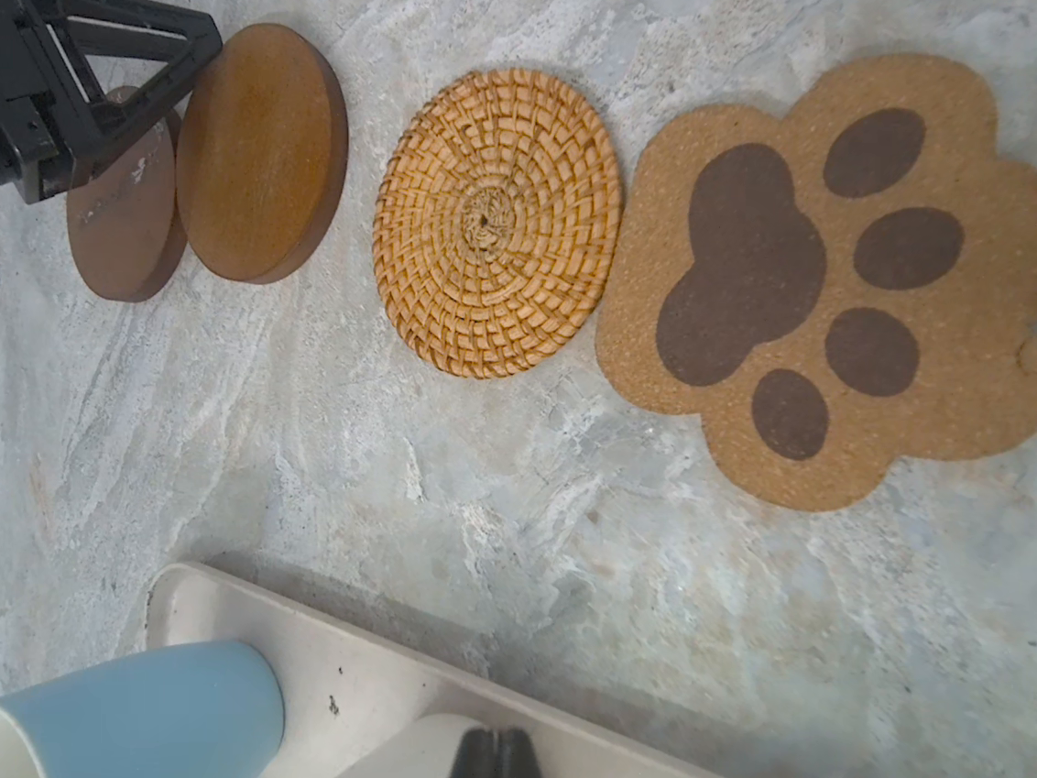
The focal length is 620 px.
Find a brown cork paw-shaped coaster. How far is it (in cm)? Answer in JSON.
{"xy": [843, 266], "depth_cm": 17.1}
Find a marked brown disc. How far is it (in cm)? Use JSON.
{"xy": [262, 136], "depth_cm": 28.2}
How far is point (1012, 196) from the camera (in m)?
0.153
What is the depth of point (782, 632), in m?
0.187
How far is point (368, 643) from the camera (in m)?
0.252
